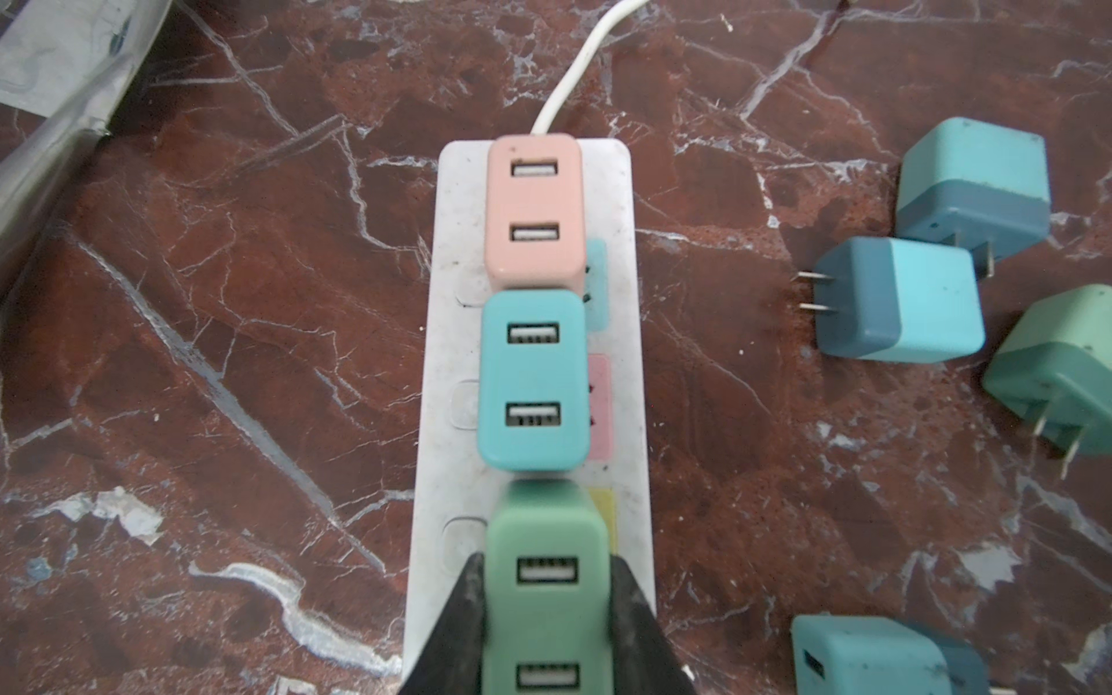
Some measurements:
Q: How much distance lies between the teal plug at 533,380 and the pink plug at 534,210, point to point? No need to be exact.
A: 0.04 m
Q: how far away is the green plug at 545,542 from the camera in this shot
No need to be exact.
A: 0.08 m
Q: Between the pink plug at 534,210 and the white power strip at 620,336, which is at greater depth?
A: the white power strip
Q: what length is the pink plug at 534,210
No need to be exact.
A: 0.04 m
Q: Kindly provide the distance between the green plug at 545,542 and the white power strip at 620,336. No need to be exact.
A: 0.08 m
